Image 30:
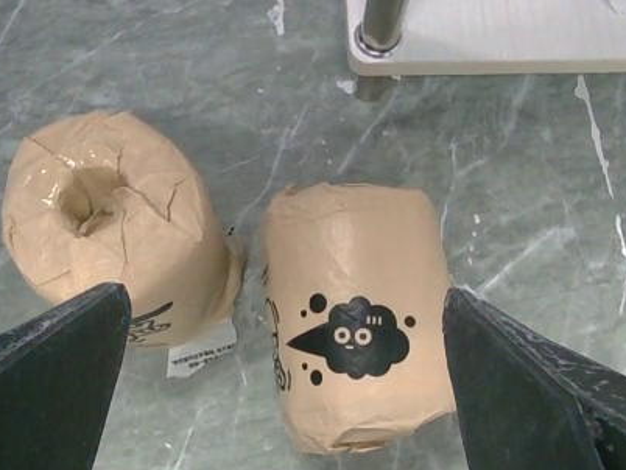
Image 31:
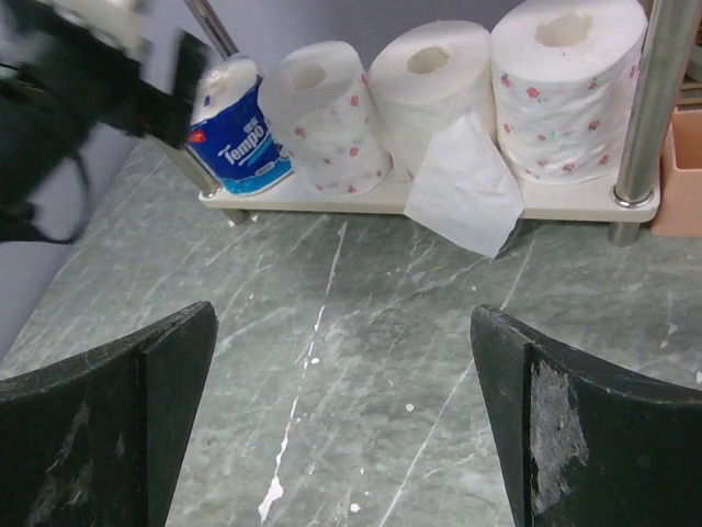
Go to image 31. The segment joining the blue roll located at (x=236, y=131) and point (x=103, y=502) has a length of 409 millimetres.
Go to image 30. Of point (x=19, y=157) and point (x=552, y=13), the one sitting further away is point (x=552, y=13).
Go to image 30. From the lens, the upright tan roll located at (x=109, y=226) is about 296 millimetres away.
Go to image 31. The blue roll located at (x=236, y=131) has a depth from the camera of 442 millimetres.
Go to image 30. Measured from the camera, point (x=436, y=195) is 430 millimetres away.
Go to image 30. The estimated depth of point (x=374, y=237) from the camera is 315 millimetres.
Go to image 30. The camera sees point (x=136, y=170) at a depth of 306 millimetres.
